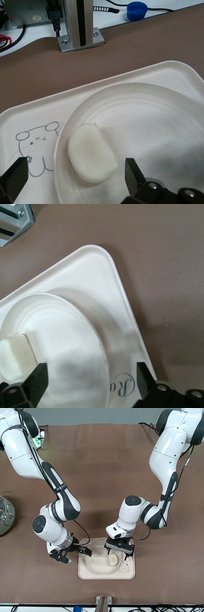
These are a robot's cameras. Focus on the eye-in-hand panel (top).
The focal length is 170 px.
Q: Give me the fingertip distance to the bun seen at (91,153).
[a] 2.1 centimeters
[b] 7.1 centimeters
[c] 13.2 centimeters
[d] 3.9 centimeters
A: a
